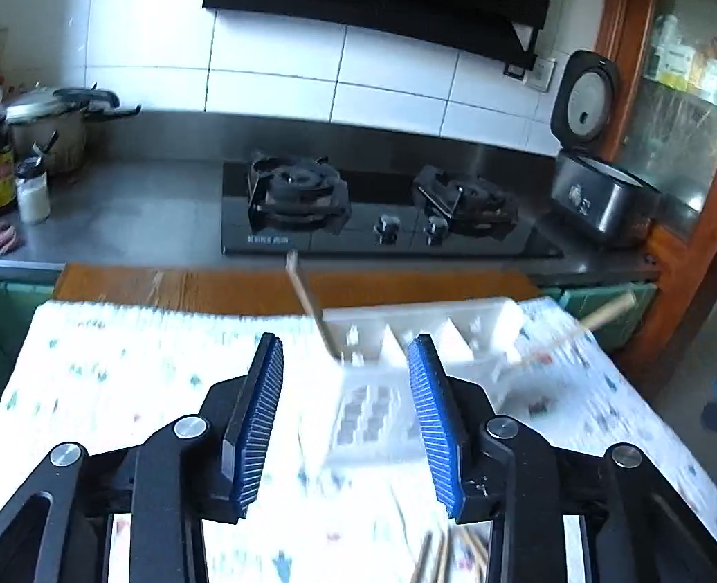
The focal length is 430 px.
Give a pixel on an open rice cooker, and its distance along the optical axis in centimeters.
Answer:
(597,179), 95.6 centimeters

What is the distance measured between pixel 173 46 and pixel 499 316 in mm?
942

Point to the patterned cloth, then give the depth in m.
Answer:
[148, 387], 0.400 m

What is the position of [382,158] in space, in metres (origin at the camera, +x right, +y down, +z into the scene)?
(0.067, -0.364, 1.130)

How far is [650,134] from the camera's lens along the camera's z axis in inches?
41.22

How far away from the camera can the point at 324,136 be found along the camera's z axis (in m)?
1.05

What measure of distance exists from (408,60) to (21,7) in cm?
105.5

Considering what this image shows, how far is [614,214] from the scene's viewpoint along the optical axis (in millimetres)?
945

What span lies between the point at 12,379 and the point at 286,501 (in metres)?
0.32

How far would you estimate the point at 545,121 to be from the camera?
4.042 feet

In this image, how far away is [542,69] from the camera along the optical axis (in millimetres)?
1113

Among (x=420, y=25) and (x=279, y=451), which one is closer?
(x=279, y=451)

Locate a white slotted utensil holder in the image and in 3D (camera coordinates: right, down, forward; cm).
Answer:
(374, 408), at (1.3, 9.2, 32.7)

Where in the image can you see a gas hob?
(377, 213)

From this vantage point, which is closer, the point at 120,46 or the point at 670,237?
the point at 120,46

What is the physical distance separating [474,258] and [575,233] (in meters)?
0.44

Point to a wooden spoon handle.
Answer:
(604, 314)

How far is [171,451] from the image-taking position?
0.225 feet

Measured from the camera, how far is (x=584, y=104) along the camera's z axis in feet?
3.42

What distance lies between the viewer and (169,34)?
80.9 centimetres

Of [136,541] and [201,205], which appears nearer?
[136,541]

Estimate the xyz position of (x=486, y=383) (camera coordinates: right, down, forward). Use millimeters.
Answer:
(111, 82, 356)

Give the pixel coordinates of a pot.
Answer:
(63, 140)
